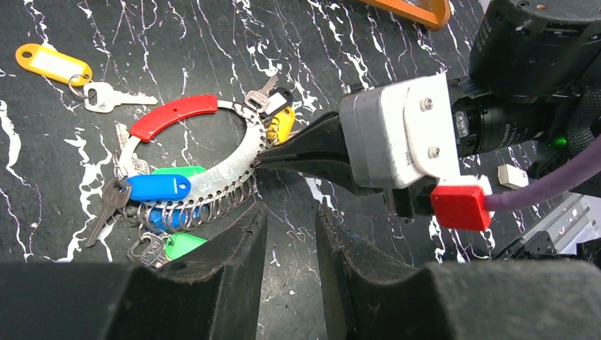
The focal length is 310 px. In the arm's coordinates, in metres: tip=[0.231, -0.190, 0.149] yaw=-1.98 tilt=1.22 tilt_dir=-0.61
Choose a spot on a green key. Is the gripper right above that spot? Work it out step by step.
Green key: pixel (182, 242)
Where the gripper would land: (216, 233)
Gap right in the image: about -0.028 m
Gap up in the image: about -0.009 m
Image right, in the arm's axes = (cos(yaw), sin(yaw)) = (cos(-1.98), sin(-1.98)) = (-0.398, -0.917)
Image up, in the arm's axes = (-sin(yaw), cos(yaw)) = (0.917, -0.398)
Move = gap right * image right + gap up * image up = -0.028 * (-0.398, -0.917) + (-0.009) * (0.917, -0.398) = (0.003, 0.029) m
Goal = tip + move = (0.231, -0.190) + (0.003, 0.029) = (0.234, -0.161) m
Length of the move = sqrt(0.003^2 + 0.029^2) = 0.029 m
Lined up (within 0.02 m)? 0.029 >= 0.02, so no
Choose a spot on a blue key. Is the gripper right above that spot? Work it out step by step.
Blue key: pixel (164, 188)
Where the gripper would land: (216, 233)
Gap right in the image: about -0.048 m
Gap up in the image: about 0.030 m
Image right, in the arm's axes = (cos(yaw), sin(yaw)) = (cos(-1.98), sin(-1.98)) = (-0.398, -0.917)
Image up, in the arm's axes = (-sin(yaw), cos(yaw)) = (0.917, -0.398)
Move = gap right * image right + gap up * image up = -0.048 * (-0.398, -0.917) + 0.030 * (0.917, -0.398) = (0.047, 0.032) m
Goal = tip + move = (0.231, -0.190) + (0.047, 0.032) = (0.278, -0.158) m
Length of the move = sqrt(0.047^2 + 0.032^2) = 0.057 m
Lined up (within 0.02 m)? 0.057 >= 0.02, so no
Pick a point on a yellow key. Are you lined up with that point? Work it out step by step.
Yellow key: pixel (40, 59)
Where the gripper would land: (216, 233)
Gap right in the image: about -0.144 m
Gap up in the image: about 0.122 m
Image right, in the arm's axes = (cos(yaw), sin(yaw)) = (cos(-1.98), sin(-1.98)) = (-0.398, -0.917)
Image up, in the arm's axes = (-sin(yaw), cos(yaw)) = (0.917, -0.398)
Move = gap right * image right + gap up * image up = -0.144 * (-0.398, -0.917) + 0.122 * (0.917, -0.398) = (0.169, 0.083) m
Goal = tip + move = (0.231, -0.190) + (0.169, 0.083) = (0.400, -0.107) m
Length of the move = sqrt(0.169^2 + 0.083^2) = 0.188 m
Lined up (within 0.02 m)? 0.188 >= 0.02, so no
